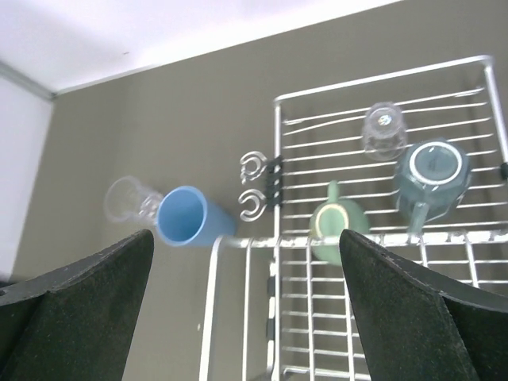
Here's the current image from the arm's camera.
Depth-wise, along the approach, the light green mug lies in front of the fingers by 15.2 centimetres.
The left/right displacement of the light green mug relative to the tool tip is 11.1 centimetres right.
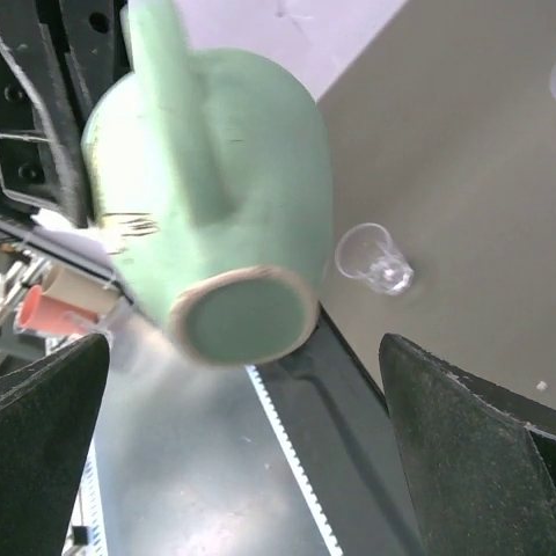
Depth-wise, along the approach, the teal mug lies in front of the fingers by 1.0 centimetres.
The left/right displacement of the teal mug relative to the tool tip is 0.7 centimetres left.
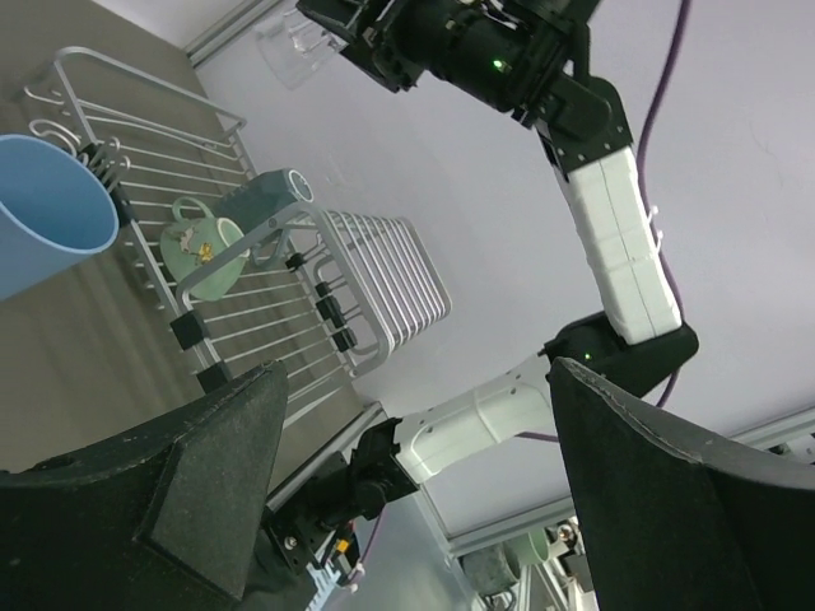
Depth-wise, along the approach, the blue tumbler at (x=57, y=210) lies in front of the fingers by 20.7 centimetres.
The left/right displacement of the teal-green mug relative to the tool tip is 23.6 centimetres left.
